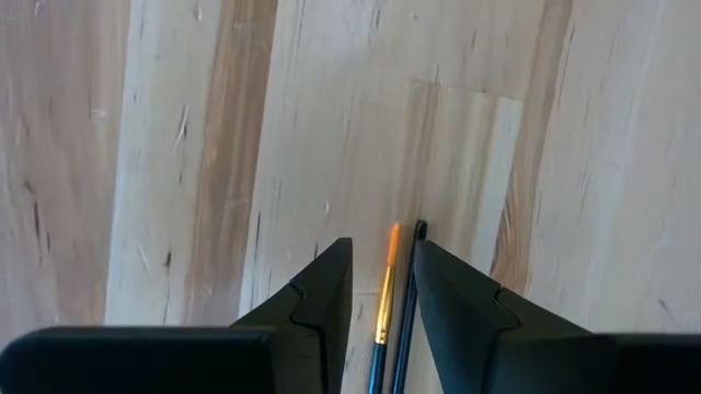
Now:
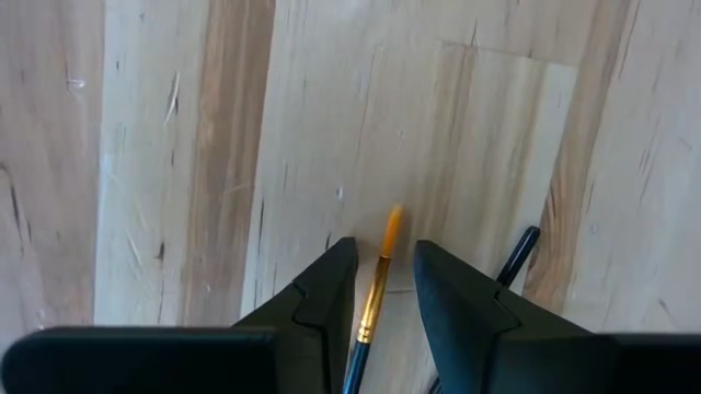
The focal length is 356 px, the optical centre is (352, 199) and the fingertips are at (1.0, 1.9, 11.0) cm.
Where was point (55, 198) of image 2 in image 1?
[74, 213]
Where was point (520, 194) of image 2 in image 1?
[481, 206]
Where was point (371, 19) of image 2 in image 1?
[352, 60]
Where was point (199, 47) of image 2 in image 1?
[206, 83]
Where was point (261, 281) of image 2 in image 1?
[257, 286]
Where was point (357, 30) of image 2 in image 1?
[340, 69]
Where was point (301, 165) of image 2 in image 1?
[292, 183]
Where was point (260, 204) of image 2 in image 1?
[256, 217]
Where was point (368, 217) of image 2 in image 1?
[351, 227]
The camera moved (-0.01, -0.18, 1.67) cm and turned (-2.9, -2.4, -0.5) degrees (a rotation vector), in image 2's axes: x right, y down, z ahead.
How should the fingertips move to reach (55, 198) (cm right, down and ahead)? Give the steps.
Same point in image 1: (74, 213)
Lens distortion: small
Without the rotation = (74, 213) rotated by (2.9, 2.4, 0.5) degrees = (97, 193)
Shift in x = 97 − 55 = 42 px
Pixels from centre = 97 − 352 = -255 px
Depth = (focal length × move right − pixels from centre × move ahead) ÷ shift = (356 × (-0.01) − (-255) × 1.67) ÷ 42 = (-3.56 − (-425.85)) ÷ 42 = 422.29 ÷ 42 = 10.1 cm
Right of the camera ≈ -8.6 cm
Down from the camera ≈ 0.0 cm
Offset = (right, down, depth) − fingertips = (-8.6, 0.0, 10.1) − (1.0, 1.9, 11.0) = (-9.6, -1.9, -0.9) cm
Between the fingers? no
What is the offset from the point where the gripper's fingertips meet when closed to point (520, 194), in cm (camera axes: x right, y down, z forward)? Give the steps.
Same point in image 1: (481, 206)
Lens distortion: small
Without the rotation = (481, 206) rotated by (2.9, 2.4, 0.5) degrees = (498, 189)
Shift in x = 498 − 520 = -22 px
Pixels from centre = 498 − 352 = 146 px
Depth = (focal length × move right − pixels from centre × move ahead) ÷ shift = (356 × (-0.01) − 146 × 1.67) ÷ (-22) = (-3.56 − 243.82) ÷ (-22) = -247.38 ÷ (-22) = 11.2 cm
Right of the camera = (x − centre x) × depth ÷ focal length = (520 − 352) × 11.2 ÷ 356 = 5.3 cm
Down from the camera = (y − centre y) × depth ÷ focal length = (194 − 199) × 11.2 ÷ 356 = -0.2 cm
Offset = (right, down, depth) − fingertips = (5.3, -0.2, 11.2) − (1.0, 1.9, 11.0) = (4.3, -2.1, 0.2) cm
Between the fingers? no
